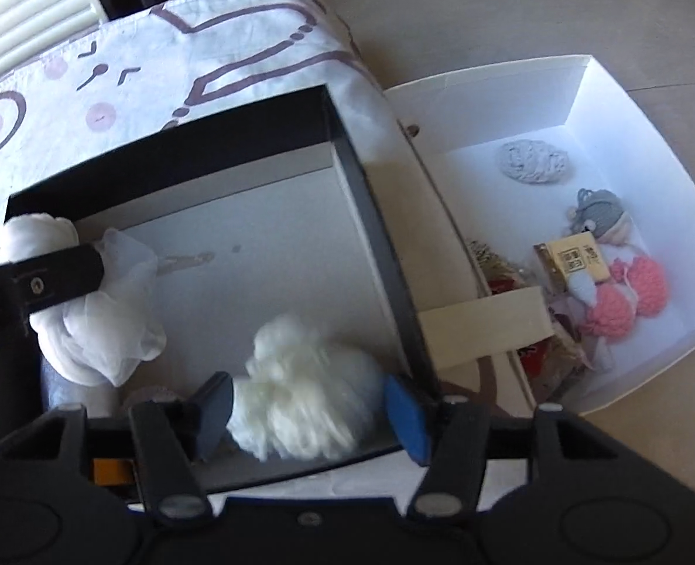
Q: what depth is the spot at x=31, y=101 at
I need it in centimetres.
A: 33.8
Q: What's the depth to the spot at x=71, y=365 (centimetres)?
A: 13.6
Q: Work out whether the spot at x=579, y=370 or the spot at x=676, y=234 is the more distant one.
A: spot at x=676, y=234
